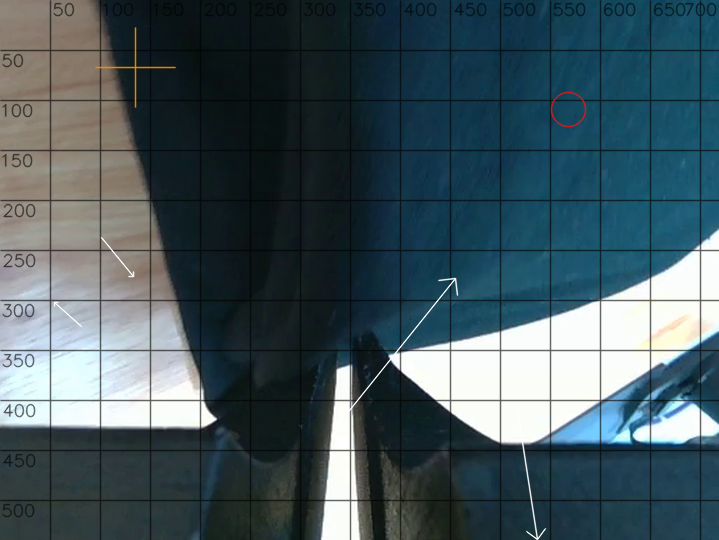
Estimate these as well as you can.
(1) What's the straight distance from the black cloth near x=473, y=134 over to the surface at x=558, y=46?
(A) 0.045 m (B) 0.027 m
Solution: B
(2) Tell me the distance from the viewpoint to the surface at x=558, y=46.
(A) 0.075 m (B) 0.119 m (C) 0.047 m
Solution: B
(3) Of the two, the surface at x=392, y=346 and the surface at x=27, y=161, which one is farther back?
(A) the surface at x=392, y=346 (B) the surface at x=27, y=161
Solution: A
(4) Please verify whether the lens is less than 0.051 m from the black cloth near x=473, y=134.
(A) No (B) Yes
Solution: A
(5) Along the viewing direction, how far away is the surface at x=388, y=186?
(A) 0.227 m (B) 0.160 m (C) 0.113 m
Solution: C
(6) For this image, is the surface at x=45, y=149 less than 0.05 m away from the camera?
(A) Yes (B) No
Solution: B
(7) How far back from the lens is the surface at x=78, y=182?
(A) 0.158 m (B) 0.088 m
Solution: B
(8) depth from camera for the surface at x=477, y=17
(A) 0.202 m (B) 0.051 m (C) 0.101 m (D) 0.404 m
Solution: C
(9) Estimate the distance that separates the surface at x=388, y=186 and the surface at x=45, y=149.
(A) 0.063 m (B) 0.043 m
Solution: A
